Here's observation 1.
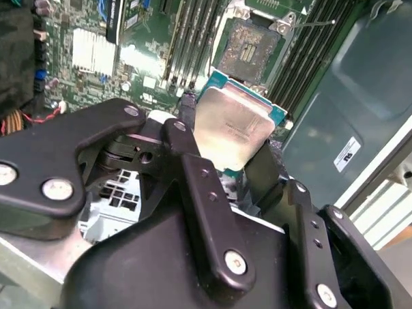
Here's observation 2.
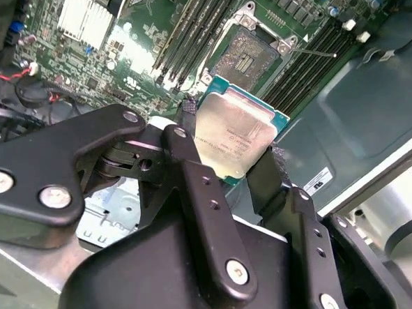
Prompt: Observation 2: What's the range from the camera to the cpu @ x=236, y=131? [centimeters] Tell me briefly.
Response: Looks like 14.2 centimeters.

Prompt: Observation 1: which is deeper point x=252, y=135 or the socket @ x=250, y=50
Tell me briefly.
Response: the socket @ x=250, y=50

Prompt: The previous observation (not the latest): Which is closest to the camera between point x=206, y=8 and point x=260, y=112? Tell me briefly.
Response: Closer: point x=260, y=112

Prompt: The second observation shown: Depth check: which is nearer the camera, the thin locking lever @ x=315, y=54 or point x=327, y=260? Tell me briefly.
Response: I'd say point x=327, y=260.

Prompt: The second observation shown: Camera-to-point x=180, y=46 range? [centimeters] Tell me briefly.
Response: Looks like 28.8 centimeters.

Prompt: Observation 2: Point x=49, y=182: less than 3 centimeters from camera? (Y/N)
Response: N

